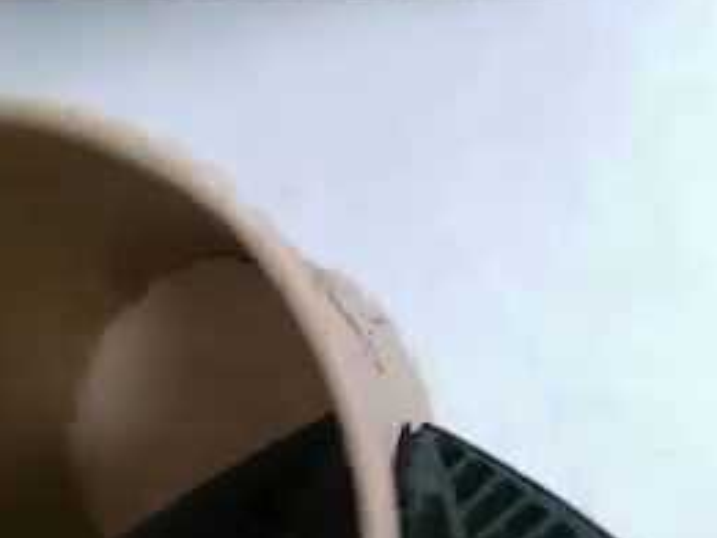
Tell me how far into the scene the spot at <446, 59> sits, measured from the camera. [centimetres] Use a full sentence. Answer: The distance from the camera to the spot at <446, 59> is 43.2 cm.
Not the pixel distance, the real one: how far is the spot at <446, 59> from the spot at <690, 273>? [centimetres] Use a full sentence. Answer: The distance of the spot at <446, 59> from the spot at <690, 273> is about 11.6 cm.
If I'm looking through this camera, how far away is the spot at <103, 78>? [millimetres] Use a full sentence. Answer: The distance between the lens and the spot at <103, 78> is 449 mm.
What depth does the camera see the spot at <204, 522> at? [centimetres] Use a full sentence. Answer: The spot at <204, 522> sits 11.5 cm from the camera.
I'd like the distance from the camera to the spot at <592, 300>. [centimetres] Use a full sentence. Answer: The depth of the spot at <592, 300> is 38.3 cm.
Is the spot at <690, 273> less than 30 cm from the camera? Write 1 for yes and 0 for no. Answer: 0
